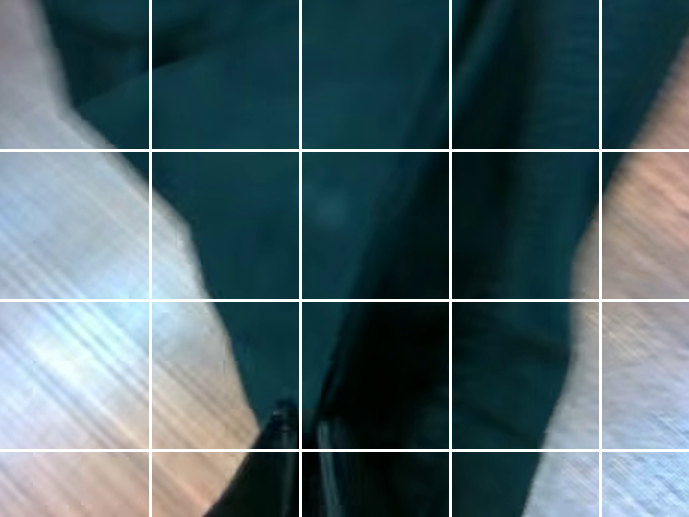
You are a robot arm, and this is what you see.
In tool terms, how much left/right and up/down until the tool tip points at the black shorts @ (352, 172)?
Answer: 10 millimetres right, then 33 millimetres up
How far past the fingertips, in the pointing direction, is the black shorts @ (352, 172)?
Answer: roughly 61 millimetres
